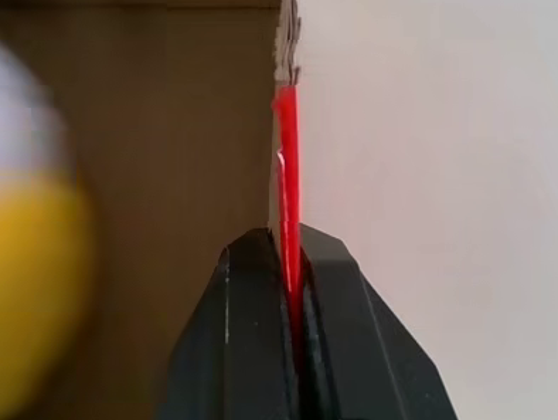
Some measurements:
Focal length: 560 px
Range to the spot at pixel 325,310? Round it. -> 7 centimeters or so.
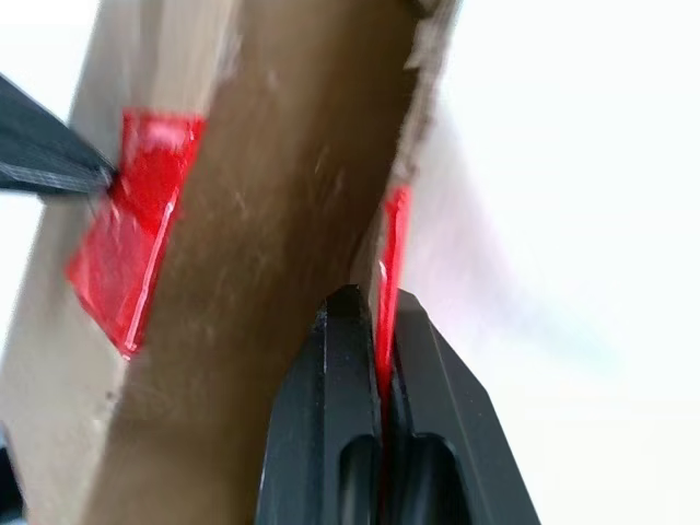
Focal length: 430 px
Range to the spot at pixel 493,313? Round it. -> 13 centimeters or so.
